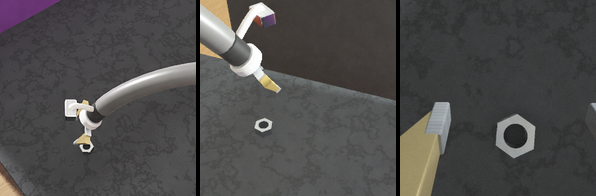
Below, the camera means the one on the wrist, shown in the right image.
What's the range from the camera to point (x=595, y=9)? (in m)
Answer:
0.262 m.
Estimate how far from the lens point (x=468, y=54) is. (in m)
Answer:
0.258 m.
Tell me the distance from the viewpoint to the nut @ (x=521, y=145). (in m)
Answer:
0.241 m.
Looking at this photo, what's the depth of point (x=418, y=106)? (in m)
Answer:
0.256 m.
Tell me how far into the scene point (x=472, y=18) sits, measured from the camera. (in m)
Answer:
0.259 m.
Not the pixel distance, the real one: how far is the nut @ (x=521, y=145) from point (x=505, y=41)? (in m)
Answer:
0.116 m.
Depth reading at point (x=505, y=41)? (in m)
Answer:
0.259 m.
